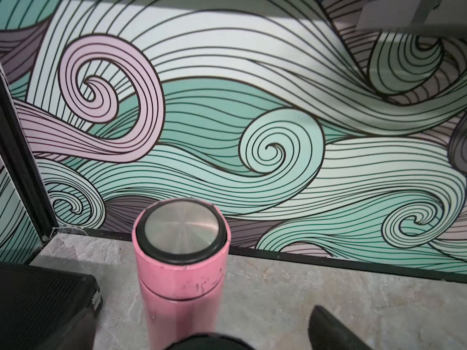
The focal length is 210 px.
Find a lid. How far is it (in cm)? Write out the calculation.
Pixel: (181, 232)
Opposite edges: (136, 239), (224, 224)
Apparent span = sqrt((224 - 136)^2 + (239 - 224)^2) = 89 px
True span: about 5.7 cm
Distance from the camera = focal length * true span / apparent span = 210 * 5.7 / 89 = 13.4 cm
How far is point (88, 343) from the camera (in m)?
0.086
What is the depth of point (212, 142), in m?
0.353
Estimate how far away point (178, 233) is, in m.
0.135
